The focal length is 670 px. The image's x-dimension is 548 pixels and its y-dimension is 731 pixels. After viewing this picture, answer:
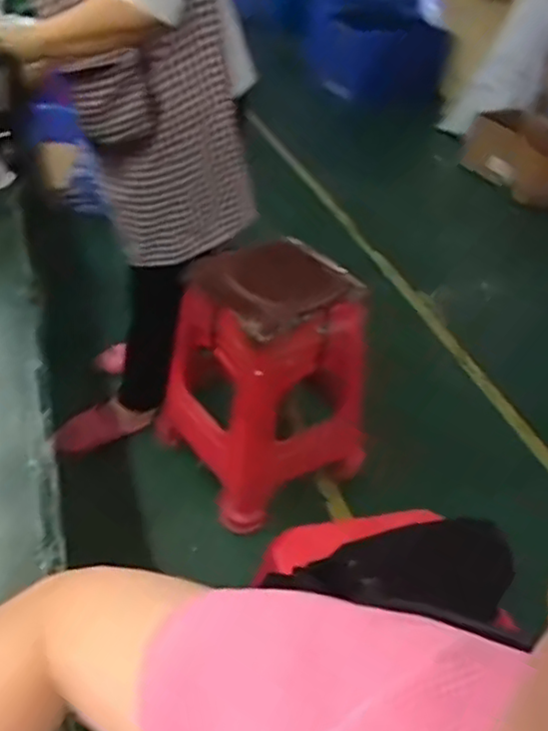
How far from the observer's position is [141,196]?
4.502ft

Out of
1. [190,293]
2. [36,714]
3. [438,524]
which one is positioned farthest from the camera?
[190,293]

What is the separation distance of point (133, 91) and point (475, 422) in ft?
3.77

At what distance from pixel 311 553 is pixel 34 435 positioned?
445mm

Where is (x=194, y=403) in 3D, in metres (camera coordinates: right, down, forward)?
(-0.175, 0.084, 1.465)

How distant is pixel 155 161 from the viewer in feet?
4.29

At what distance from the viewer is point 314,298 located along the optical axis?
129.2cm

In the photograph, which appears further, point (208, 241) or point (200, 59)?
point (208, 241)

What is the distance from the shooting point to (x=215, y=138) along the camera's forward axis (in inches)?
50.21

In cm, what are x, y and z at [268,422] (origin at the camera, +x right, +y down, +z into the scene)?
(-1.3, 11.9, 139.7)

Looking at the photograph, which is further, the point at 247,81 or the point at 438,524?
the point at 247,81

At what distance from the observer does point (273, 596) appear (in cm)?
29.8

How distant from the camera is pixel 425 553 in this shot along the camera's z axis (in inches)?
34.16

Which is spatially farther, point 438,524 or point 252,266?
point 252,266

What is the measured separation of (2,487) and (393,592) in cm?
46.4

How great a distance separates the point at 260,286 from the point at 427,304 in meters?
1.12

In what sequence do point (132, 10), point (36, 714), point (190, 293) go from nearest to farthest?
point (36, 714)
point (132, 10)
point (190, 293)

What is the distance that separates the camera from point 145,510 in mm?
1462

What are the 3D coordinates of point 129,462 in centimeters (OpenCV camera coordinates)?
(-32.6, 21.9, 151.0)

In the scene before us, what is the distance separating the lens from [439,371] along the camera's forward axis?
1.76 metres

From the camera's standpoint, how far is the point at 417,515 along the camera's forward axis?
913mm

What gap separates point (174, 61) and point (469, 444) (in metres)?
1.13

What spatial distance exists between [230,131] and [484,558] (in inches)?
34.37
